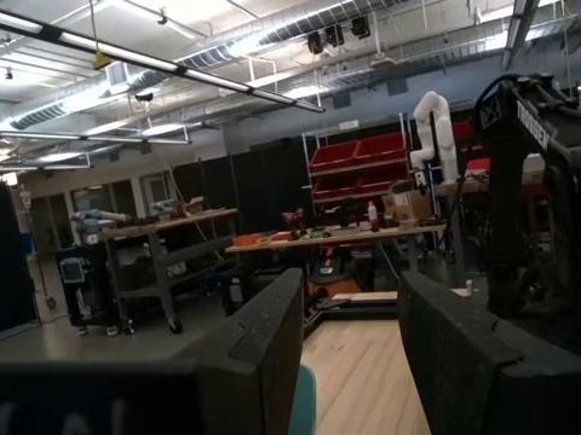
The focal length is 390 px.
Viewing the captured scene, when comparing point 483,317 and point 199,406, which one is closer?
point 199,406

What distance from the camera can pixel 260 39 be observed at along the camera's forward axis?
4033 millimetres

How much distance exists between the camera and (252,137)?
5565 millimetres

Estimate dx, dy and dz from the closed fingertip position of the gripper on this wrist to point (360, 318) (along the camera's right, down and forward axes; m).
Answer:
(0.132, 0.197, 0.723)

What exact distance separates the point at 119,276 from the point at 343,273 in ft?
7.075

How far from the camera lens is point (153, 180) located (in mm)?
5624

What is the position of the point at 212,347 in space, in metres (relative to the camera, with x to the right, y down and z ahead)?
(-0.012, 0.021, 0.064)

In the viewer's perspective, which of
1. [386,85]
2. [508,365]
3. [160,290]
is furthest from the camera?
[386,85]

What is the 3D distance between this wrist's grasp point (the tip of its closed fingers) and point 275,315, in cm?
3.9

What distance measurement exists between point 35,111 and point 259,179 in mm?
3103

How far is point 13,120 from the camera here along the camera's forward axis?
5362 millimetres

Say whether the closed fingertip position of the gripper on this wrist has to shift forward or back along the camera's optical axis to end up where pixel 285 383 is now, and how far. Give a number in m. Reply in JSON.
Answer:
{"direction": "back", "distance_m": 0.031}

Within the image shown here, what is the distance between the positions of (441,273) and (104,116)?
4903mm

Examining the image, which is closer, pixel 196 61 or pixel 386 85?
pixel 196 61

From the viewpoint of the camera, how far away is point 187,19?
3.960 metres

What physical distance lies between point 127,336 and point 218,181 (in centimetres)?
200.3

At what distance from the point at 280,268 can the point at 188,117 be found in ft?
10.127

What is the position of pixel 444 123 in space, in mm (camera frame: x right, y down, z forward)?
(1095, -665, 2701)

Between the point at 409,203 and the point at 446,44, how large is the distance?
99.51 inches

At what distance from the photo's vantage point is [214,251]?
4.087 m

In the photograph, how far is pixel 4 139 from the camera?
5.664m

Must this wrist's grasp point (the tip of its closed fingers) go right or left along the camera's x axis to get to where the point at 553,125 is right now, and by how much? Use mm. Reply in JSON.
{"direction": "right", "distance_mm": 221}

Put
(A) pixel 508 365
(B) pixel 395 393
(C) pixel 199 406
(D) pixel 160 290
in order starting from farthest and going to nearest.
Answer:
(D) pixel 160 290 > (B) pixel 395 393 > (A) pixel 508 365 > (C) pixel 199 406

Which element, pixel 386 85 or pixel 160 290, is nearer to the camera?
pixel 160 290

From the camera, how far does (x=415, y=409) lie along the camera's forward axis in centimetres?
47.2

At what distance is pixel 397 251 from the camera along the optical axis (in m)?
3.437

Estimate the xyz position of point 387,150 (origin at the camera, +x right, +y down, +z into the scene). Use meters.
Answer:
(0.905, -0.621, 3.576)
